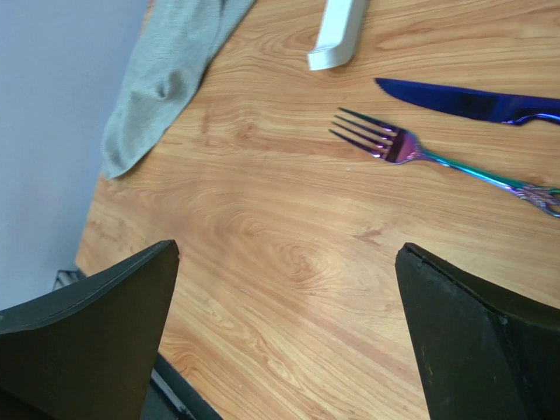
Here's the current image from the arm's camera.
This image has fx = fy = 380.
<question>Work out how far point column 43, row 94 is from the camera's viewpoint.</question>
<answer>67.5 centimeters</answer>
<question>Work out how far point column 405, row 39 is from the camera's viewpoint.</question>
<answer>29.2 centimeters</answer>
<question>Work out how far point column 220, row 91 is from the camera's viewpoint.</question>
<answer>47.0 centimeters</answer>
<question>Work out how far point column 177, row 231 is from the camera's viewpoint.</question>
<answer>47.4 centimeters</answer>
<question>Work out how far point column 30, row 208 is from the camera's viewpoint.</question>
<answer>70.0 centimeters</answer>
<question>Work out how far point column 210, row 164 is from the camera's viewpoint.</question>
<answer>45.2 centimeters</answer>
